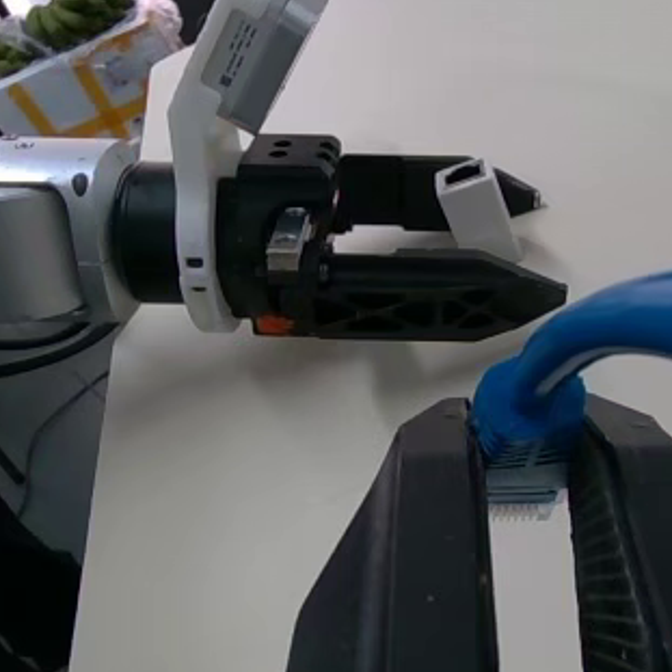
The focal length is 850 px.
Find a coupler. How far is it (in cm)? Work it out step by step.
Pixel: (485, 199)
Opposite edges: (447, 226), (506, 205)
Apparent span = √((506 - 447)² + (226 - 205)²) = 63 px
Actual span ≈ 2.0 cm
Distance = focal length × actual span / apparent span = 850 × 2.0 / 63 = 27.0 cm
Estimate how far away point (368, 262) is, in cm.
25.4
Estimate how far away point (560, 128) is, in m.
0.356
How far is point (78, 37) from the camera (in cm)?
155.6
